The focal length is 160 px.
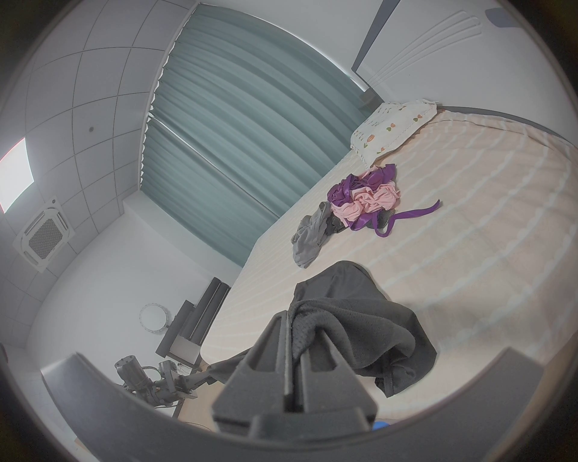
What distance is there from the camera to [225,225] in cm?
245.5

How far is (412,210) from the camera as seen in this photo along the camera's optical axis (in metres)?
0.318

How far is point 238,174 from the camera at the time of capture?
6.035 feet

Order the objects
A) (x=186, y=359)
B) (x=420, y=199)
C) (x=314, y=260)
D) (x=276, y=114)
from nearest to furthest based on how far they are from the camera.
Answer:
(x=420, y=199) < (x=314, y=260) < (x=276, y=114) < (x=186, y=359)

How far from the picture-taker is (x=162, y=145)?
173.5 centimetres

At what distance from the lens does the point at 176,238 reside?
256.3 cm

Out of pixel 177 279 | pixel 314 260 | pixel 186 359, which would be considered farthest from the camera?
pixel 177 279

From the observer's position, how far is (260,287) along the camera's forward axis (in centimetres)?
86.4

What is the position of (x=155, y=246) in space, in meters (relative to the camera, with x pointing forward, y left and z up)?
(2.408, 2.550, -0.297)

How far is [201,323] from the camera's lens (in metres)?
2.118

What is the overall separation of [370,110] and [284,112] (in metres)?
0.813

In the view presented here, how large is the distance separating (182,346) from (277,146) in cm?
325.2

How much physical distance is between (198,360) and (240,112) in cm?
360.2

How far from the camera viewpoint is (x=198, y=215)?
2471mm

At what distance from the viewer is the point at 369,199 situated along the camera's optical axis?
0.459 meters

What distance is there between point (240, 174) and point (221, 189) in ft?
1.386

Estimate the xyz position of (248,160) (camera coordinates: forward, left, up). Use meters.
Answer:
(1.710, 0.475, 0.829)

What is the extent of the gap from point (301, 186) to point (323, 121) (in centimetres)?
75.0

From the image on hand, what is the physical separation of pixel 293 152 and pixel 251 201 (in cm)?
85.1

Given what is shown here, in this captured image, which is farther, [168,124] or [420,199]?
[168,124]

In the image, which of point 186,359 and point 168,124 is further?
point 186,359

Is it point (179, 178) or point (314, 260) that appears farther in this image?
point (179, 178)

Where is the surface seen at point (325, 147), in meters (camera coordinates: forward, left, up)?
(1.454, -0.382, 0.855)
